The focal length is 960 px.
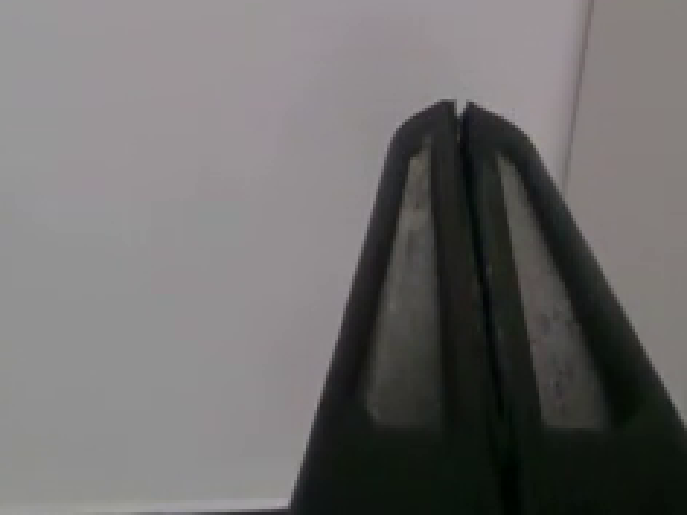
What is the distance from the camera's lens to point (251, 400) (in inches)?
39.62

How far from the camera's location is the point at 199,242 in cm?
86.6

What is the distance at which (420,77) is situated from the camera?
2.522 ft

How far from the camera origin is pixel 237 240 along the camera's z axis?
0.86m

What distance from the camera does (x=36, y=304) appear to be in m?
0.91

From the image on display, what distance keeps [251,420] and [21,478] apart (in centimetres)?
26.7

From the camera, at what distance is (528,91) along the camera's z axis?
0.78 meters

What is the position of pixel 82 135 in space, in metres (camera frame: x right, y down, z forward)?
(-0.216, -0.102, 0.786)

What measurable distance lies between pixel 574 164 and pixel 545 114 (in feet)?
0.16

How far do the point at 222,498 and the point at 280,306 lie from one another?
307 millimetres

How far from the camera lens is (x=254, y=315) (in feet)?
3.05

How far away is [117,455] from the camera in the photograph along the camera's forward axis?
1053 millimetres

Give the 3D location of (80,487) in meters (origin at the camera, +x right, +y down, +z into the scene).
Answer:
(-0.293, 0.254, 1.086)

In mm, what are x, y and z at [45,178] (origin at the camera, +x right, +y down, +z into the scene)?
(-254, -68, 812)

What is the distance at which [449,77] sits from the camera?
0.77m
